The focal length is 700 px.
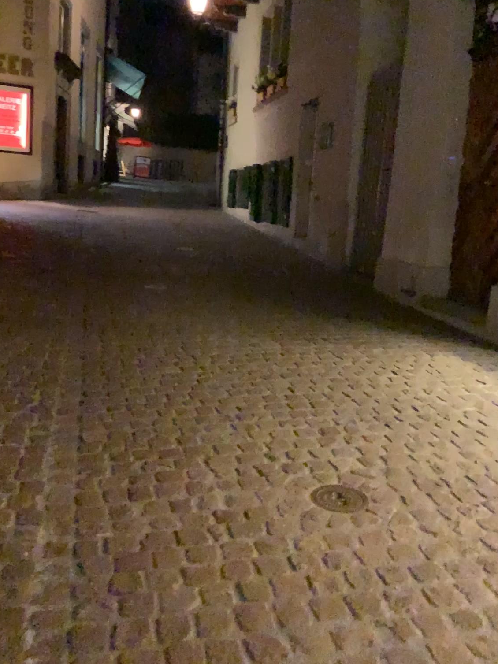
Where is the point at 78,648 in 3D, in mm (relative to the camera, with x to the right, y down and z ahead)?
(-408, 757, 1703)

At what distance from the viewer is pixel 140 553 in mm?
2095

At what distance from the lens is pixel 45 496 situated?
239cm

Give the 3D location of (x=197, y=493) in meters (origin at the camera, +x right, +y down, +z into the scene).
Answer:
(-0.18, 0.56, 2.47)

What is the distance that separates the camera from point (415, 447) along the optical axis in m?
2.93

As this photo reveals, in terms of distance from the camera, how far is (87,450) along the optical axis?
109 inches

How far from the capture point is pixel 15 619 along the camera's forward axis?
1.78 meters

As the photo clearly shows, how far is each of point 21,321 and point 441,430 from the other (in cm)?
274

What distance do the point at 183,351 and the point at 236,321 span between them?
802 millimetres

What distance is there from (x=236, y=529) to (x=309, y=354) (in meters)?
2.03

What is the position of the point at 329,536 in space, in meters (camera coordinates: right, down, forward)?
(0.25, 0.64, 2.22)

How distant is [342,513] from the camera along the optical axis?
7.74ft

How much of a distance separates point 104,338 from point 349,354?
150 centimetres

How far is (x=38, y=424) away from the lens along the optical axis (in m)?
2.98

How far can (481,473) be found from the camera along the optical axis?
107 inches

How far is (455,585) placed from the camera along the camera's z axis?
1996 mm

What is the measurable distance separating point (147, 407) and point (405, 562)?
60.0 inches
